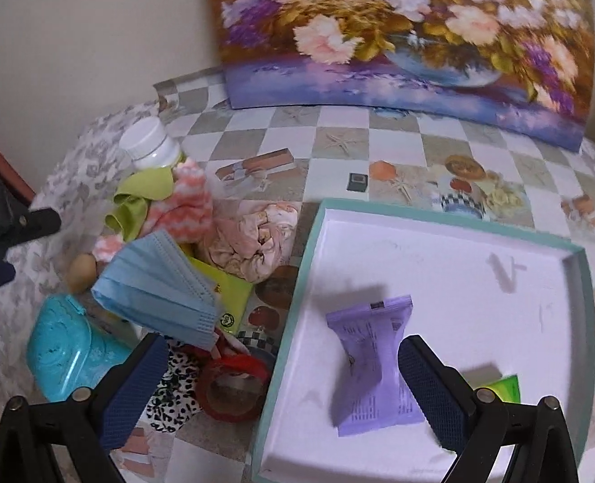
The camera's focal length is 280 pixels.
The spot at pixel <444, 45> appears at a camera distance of 0.254 metres.
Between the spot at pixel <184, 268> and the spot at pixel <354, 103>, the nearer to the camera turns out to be the spot at pixel <184, 268>.
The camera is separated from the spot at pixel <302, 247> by 0.253 metres.
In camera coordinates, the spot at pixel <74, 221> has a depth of 0.338 metres.
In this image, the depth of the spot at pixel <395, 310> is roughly 0.177 metres.
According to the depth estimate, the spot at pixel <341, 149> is 0.310 metres from the camera.
